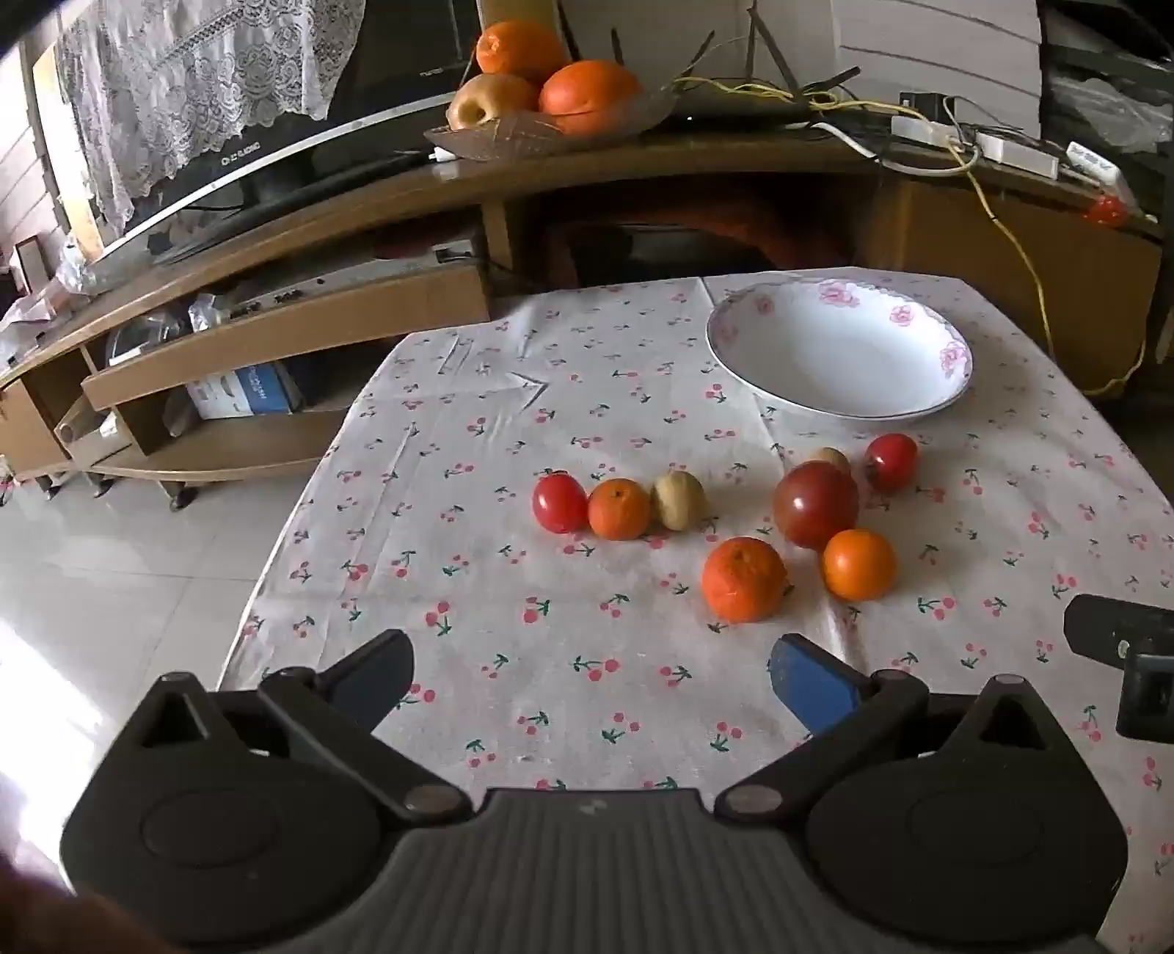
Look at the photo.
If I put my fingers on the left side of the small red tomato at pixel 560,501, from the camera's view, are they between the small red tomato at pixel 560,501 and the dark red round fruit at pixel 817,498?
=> no
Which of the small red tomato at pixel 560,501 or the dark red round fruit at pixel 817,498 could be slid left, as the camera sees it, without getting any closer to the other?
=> the small red tomato
